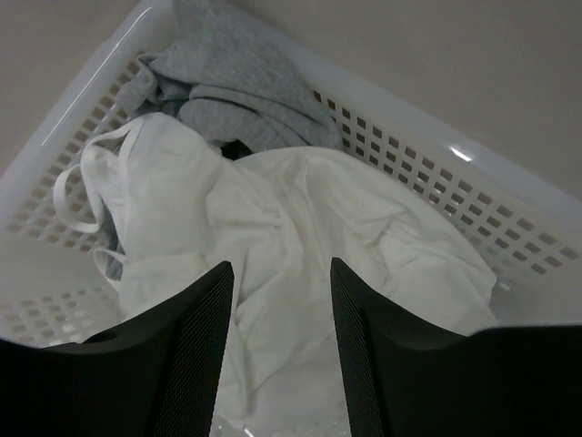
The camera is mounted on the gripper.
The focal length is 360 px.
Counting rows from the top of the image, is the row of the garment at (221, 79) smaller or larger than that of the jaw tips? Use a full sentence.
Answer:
The row number is smaller for the garment at (221, 79).
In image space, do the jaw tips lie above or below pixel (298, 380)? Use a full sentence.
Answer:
The jaw tips appear above pixel (298, 380) in the picture.
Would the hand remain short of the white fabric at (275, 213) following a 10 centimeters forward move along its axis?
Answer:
no
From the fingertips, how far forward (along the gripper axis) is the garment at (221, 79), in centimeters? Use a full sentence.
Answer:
The gripper's remaining advance to be level with the garment at (221, 79) is 12.1 centimeters.
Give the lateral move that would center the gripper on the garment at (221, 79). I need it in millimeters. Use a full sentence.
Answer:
Taken left-right from the claw, the garment at (221, 79) is located 37 millimeters left.
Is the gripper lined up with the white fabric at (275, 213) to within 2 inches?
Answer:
yes
